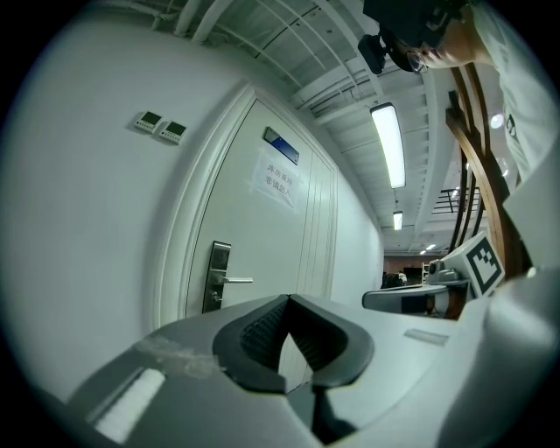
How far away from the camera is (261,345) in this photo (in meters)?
0.060

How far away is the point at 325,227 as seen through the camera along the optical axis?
99.7 centimetres

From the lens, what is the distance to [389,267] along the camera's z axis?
4586 millimetres

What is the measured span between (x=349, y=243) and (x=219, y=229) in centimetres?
129.7

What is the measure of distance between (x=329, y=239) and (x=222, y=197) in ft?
2.759

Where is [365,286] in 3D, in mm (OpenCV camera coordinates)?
(1325, 972, 1802)

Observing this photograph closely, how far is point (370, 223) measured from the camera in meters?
2.189

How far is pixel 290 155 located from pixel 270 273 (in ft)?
2.298

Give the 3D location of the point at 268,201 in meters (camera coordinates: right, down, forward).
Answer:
(-0.069, -0.119, 0.641)

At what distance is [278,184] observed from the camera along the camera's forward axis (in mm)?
695

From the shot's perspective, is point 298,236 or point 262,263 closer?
point 262,263

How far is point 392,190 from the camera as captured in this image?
5.838 ft

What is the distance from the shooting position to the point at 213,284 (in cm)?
43.2

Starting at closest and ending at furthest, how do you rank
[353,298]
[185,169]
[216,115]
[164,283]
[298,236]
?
[164,283] → [185,169] → [216,115] → [298,236] → [353,298]

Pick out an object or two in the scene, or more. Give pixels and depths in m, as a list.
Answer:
- lock plate [215, 275]: 0.441 m

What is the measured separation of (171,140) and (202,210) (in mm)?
291

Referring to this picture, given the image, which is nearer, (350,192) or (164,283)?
(164,283)

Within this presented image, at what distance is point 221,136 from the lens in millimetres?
468
